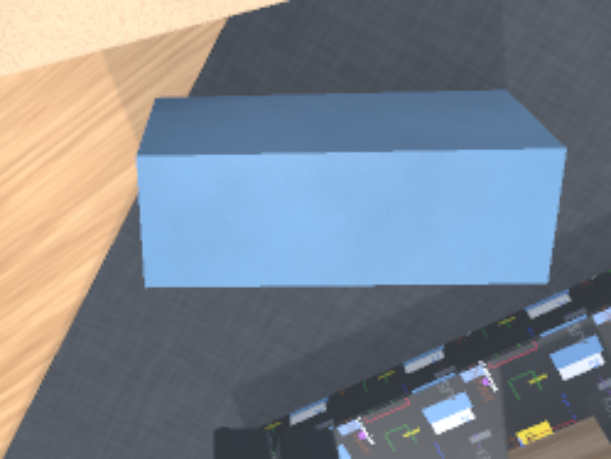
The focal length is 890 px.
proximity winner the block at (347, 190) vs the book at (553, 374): The block
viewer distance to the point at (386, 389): 37.4 cm
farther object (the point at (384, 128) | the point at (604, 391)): The point at (604, 391)
